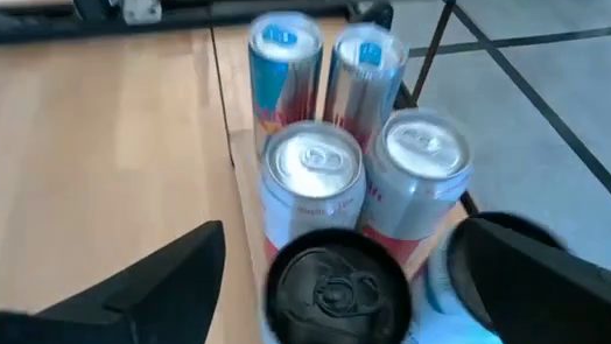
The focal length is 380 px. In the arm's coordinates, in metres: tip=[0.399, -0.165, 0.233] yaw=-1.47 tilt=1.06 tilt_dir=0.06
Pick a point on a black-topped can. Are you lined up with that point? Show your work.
Black-topped can: pixel (335, 296)
Where the gripper would land if lowered vertically: (328, 290)
Error right in the image ≈ 0.002 m
Error up in the image ≈ -0.002 m
Image right, in the arm's axes = (cos(yaw), sin(yaw)) = (cos(-1.47), sin(-1.47)) = (0.101, -0.995)
Image up, in the arm's axes = (-sin(yaw), cos(yaw)) = (0.995, 0.101)
Move = error right × image right + error up × image up = 0.002 × (0.101, -0.995) + (-0.002) × (0.995, 0.101) = (-0.002, -0.002) m
Target = tip + move = (0.399, -0.165) + (-0.002, -0.002) = (0.397, -0.167) m
Length of the move = √((-0.002)² + (-0.002)²) = 0.003 m
Lined up (within 0.02 m)? 0.003 < 0.02, so yes
